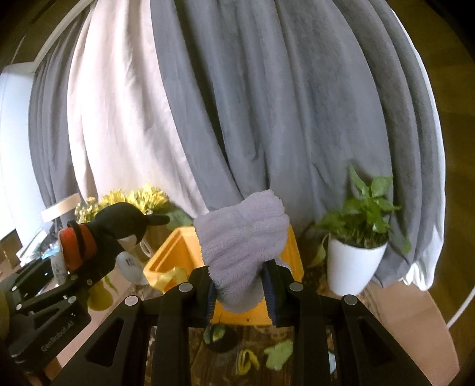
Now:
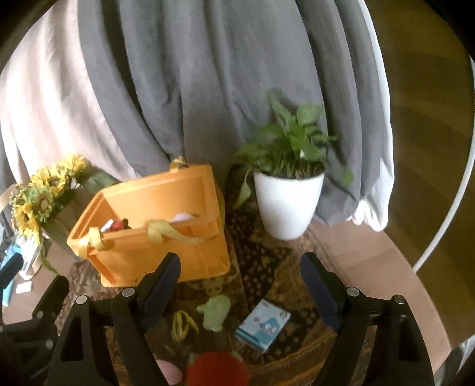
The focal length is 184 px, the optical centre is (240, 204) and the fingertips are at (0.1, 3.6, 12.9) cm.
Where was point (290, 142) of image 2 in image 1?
[367, 216]
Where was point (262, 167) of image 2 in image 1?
[339, 235]
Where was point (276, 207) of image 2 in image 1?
[342, 269]
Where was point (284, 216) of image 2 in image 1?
[348, 277]
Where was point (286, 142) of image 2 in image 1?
[362, 215]
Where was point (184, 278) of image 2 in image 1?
[252, 322]
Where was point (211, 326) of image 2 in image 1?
[274, 366]
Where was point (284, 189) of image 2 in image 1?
[353, 254]
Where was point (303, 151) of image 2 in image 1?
[375, 225]
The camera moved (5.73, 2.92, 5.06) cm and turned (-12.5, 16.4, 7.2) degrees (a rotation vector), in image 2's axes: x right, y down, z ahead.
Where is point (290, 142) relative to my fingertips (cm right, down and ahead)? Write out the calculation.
Same point in image 1: (367, 216)
Lens distortion: too large to triangulate
Depth ≈ 26.2 cm
Right of the camera ≈ 7.7 cm
Down from the camera ≈ -9.5 cm
Offset = (right, down, depth) − fingertips = (7.7, -9.5, 26.2) − (0.1, 3.6, 12.9) = (7.6, -13.1, 13.3) cm
If I closed now, would that point be between the fingertips? no
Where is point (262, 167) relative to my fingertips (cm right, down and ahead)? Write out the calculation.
Same point in image 1: (339, 235)
Lens distortion: too large to triangulate
Depth ≈ 31.2 cm
Right of the camera = (x − centre x) × depth ÷ focal length = (262 − 240) × 31.2 ÷ 184 = 3.7 cm
Down from the camera = (y − centre y) × depth ÷ focal length = (167 − 204) × 31.2 ÷ 184 = -6.3 cm
Offset = (right, down, depth) − fingertips = (3.7, -6.3, 31.2) − (0.1, 3.6, 12.9) = (3.6, -9.9, 18.3) cm
If I closed now, would that point be between the fingertips? no
